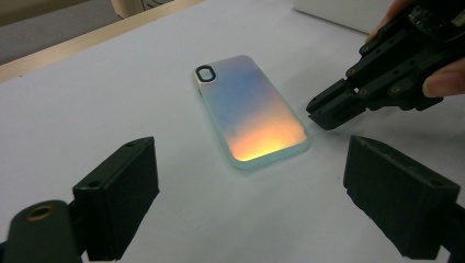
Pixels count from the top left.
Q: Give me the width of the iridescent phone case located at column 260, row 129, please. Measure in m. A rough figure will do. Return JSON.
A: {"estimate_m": 0.08}
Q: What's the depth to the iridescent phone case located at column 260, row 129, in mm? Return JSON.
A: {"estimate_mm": 224}
